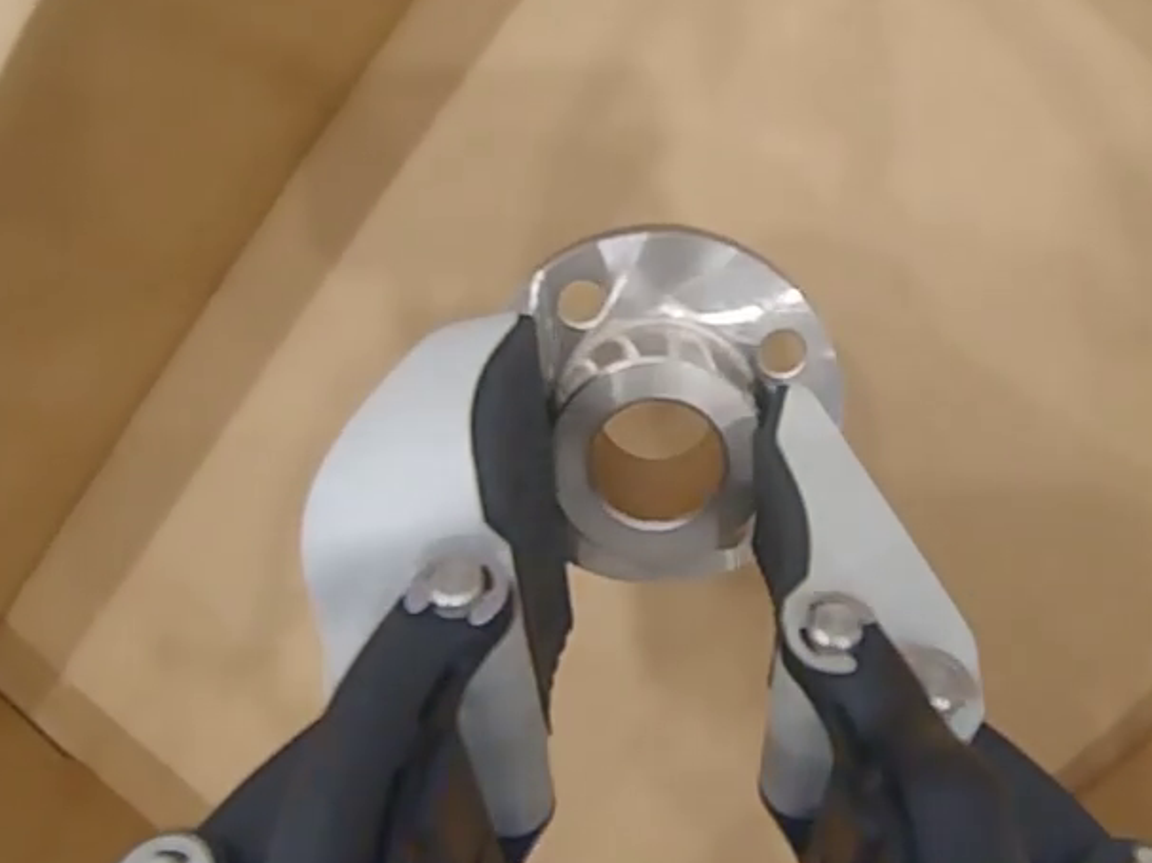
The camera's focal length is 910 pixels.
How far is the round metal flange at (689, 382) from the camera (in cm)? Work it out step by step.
Actual size ≈ 5.2 cm
Opposite edges: (659, 226), (725, 568)
Apparent size = √((725 − 659)² + (568 − 226)²) = 348 px
Distance = focal length × actual size ÷ apparent size = 910 × 5.2 ÷ 348 = 13.6 cm
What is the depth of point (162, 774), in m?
0.206
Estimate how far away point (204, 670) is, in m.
0.200
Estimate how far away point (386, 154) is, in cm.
16.9
